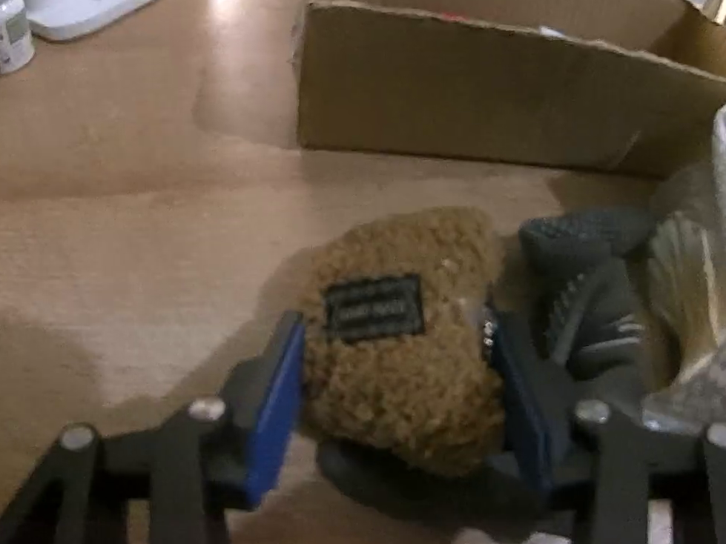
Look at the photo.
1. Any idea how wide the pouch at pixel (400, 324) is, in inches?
The estimated width of the pouch at pixel (400, 324) is 1.7 inches.
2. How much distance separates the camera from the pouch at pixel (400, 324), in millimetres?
The pouch at pixel (400, 324) appears at a camera distance of 104 millimetres.
